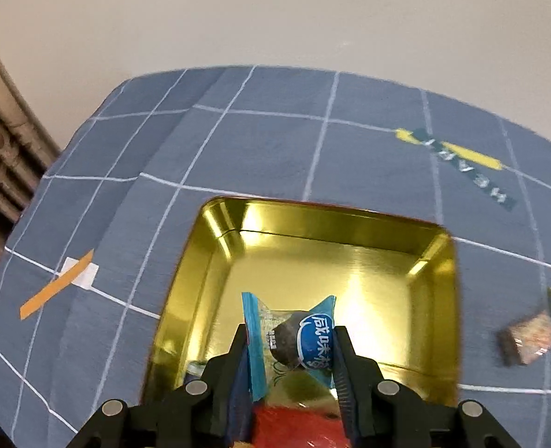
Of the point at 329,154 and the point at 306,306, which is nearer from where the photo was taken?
the point at 306,306

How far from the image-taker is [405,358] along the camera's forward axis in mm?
171

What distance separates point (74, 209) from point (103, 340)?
0.181 meters

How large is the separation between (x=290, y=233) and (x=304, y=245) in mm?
15

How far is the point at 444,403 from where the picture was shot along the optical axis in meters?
0.120

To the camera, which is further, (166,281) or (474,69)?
(474,69)

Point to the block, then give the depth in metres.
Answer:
(527, 341), 0.140 metres

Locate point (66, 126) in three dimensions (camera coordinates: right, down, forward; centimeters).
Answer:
(-61.1, -30.7, 63.9)

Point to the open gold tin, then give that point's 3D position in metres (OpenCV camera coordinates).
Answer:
[434, 243], at (0.112, 0.011, 0.180)

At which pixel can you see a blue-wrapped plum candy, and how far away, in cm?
(294,344), 10.7 cm

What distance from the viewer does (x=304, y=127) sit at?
30.9 centimetres

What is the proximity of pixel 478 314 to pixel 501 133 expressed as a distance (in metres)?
0.279

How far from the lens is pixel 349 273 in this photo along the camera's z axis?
8.25 inches

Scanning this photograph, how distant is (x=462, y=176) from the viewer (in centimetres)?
25.6

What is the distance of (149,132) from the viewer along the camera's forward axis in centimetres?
34.3

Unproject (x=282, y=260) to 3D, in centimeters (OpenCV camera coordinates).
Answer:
(0.5, 2.8, 22.2)

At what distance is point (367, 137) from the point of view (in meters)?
0.293

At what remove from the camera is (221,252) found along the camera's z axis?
0.226 metres

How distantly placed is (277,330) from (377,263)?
127mm

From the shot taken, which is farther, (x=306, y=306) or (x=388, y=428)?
(x=306, y=306)
